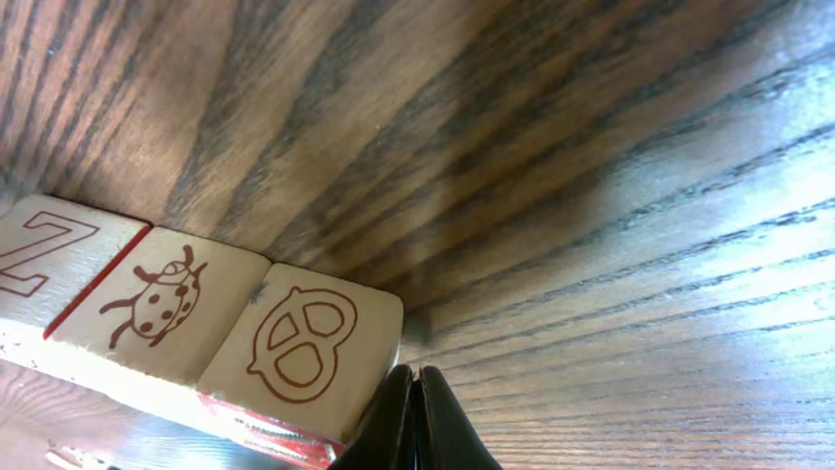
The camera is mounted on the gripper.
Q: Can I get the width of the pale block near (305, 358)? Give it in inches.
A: About 1.2 inches.
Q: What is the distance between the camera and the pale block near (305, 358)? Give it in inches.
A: The camera is 3.1 inches from the pale block near (305, 358).
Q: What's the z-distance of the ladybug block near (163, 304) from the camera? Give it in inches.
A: 3.3 inches from the camera.
